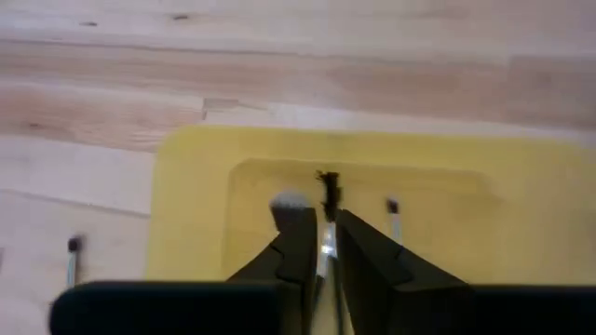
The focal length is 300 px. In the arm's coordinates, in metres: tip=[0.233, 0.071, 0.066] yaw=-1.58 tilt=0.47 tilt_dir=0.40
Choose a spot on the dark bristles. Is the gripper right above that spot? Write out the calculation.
Dark bristles: at (328, 186)
Going straight down, the gripper lands at: (341, 207)
Gap right in the image ≈ -0.008 m
Gap up in the image ≈ 0.014 m
Image right, in the arm's axes = (cos(yaw), sin(yaw)) = (cos(-1.58), sin(-1.58)) = (-0.009, -1.000)
Image up, in the arm's axes = (-sin(yaw), cos(yaw)) = (1.000, -0.009)
Move = gap right * image right + gap up * image up = -0.008 * (-0.009, -1.000) + 0.014 * (1.000, -0.009) = (0.014, 0.008) m
Goal = tip + move = (0.233, 0.071) + (0.014, 0.008) = (0.247, 0.079) m
Distance to move = sqrt(0.014^2 + 0.008^2) = 0.016 m
Lined up (within 0.02 m)? 0.016 < 0.02, so yes
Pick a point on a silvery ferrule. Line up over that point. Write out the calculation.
Silvery ferrule: at (325, 244)
Going straight down, the gripper lands at: (341, 207)
Gap right in the image ≈ -0.010 m
Gap up in the image ≈ -0.022 m
Image right, in the arm's axes = (cos(yaw), sin(yaw)) = (cos(-1.58), sin(-1.58)) = (-0.009, -1.000)
Image up, in the arm's axes = (-sin(yaw), cos(yaw)) = (1.000, -0.009)
Move = gap right * image right + gap up * image up = -0.010 * (-0.009, -1.000) + (-0.022) * (1.000, -0.009) = (-0.022, 0.010) m
Goal = tip + move = (0.233, 0.071) + (-0.022, 0.010) = (0.211, 0.081) m
Distance to move = sqrt((-0.022)^2 + 0.010^2) = 0.024 m
Lined up to begin with (within 0.02 m)? 0.024 >= 0.02, so no
